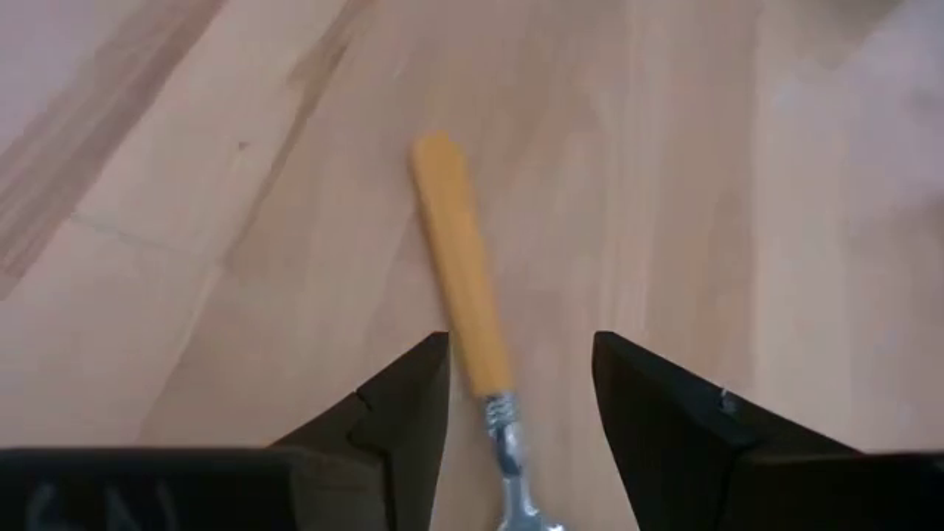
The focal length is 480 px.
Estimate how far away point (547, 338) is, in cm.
16.3
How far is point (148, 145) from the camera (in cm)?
15.2
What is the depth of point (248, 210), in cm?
15.3
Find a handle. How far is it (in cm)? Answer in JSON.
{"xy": [447, 199], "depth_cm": 16.5}
